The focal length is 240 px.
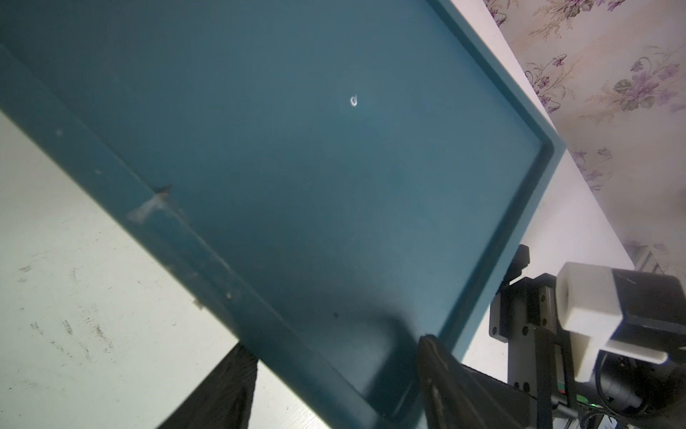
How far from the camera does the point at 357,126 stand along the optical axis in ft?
0.366

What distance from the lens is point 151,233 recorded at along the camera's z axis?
0.070 m

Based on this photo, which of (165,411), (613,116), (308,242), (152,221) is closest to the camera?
(152,221)

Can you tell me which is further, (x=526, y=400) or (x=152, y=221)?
(x=526, y=400)

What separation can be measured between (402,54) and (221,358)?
30.8 cm

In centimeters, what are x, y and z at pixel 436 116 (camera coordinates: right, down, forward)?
(5.2, -4.8, 12.8)

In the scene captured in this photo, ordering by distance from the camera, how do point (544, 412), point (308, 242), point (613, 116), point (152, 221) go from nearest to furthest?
point (152, 221), point (308, 242), point (544, 412), point (613, 116)

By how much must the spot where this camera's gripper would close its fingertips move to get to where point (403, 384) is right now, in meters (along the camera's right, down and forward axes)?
(0.026, 0.014, 0.000)

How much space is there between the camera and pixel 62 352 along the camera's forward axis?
222 millimetres

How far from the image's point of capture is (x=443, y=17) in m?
0.144

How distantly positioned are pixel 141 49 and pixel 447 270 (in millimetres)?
146

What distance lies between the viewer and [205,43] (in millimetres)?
92

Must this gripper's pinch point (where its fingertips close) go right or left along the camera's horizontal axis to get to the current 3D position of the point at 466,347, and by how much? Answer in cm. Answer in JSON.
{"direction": "right", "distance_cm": 5.6}

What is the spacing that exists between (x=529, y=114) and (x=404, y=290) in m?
0.135

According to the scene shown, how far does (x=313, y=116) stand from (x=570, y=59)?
2.403 feet

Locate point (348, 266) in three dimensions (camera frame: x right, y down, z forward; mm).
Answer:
(4, 21, 97)

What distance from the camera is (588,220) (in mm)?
502

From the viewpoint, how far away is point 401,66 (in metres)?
0.127

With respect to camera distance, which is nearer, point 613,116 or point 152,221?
point 152,221

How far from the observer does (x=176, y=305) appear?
0.255 meters

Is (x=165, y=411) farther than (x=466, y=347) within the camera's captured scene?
Yes

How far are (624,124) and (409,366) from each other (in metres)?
0.756

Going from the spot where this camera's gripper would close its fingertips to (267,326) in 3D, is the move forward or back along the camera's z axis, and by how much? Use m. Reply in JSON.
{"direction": "back", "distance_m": 0.019}

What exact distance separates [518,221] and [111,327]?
13.89 inches

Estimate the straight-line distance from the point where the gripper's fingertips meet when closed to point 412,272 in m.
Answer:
0.043

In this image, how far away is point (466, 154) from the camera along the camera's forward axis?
13.1cm

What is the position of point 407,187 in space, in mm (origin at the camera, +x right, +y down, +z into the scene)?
(32, -11, 114)
